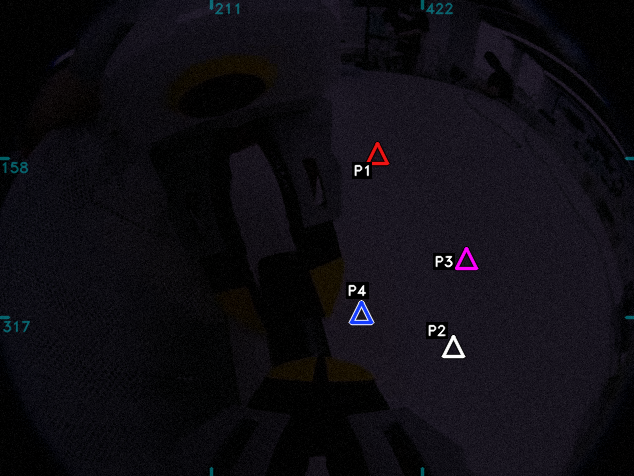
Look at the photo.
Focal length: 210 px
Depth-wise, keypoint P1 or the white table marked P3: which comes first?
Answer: the white table marked P3
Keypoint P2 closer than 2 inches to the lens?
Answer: no
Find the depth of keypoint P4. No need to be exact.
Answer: about 6 inches
